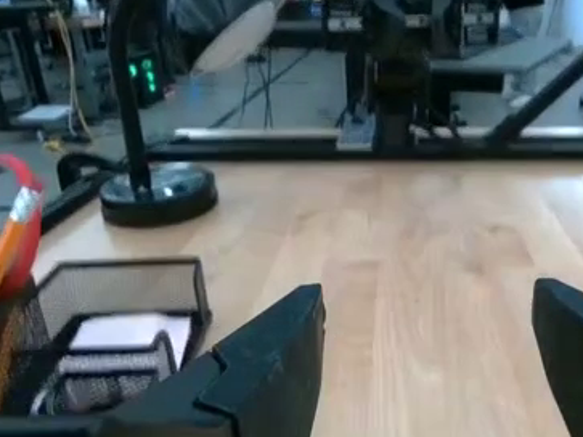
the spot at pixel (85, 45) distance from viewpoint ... 466.6 cm
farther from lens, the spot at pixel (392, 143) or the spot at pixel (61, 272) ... the spot at pixel (392, 143)
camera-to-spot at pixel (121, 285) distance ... 41.7 cm
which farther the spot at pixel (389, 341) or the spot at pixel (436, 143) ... the spot at pixel (436, 143)
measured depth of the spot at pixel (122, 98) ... 60.5 cm
